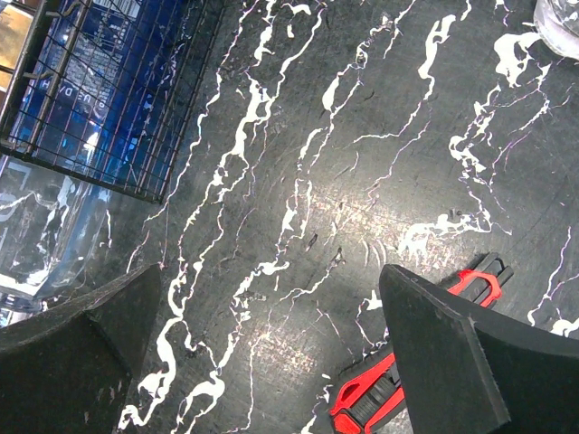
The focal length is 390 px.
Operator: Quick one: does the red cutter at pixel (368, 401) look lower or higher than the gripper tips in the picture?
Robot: lower
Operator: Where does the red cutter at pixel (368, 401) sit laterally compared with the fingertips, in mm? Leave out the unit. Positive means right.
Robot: 62
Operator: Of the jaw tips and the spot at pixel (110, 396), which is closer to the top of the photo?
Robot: the jaw tips
